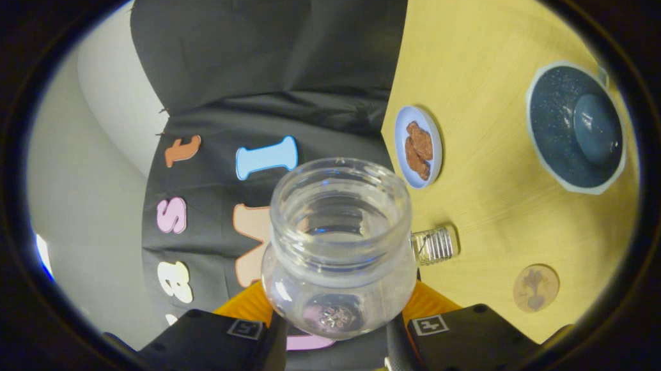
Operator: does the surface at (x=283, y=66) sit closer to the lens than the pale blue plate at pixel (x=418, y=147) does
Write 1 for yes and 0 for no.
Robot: 0
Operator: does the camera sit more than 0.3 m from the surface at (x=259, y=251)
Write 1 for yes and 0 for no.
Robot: 1
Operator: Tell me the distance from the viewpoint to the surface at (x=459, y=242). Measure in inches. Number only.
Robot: 12
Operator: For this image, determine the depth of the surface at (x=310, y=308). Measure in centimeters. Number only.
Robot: 8
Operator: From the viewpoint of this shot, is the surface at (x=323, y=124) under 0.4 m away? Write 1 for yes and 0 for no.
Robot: 0
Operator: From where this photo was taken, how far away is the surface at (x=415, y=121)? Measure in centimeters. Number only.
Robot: 43
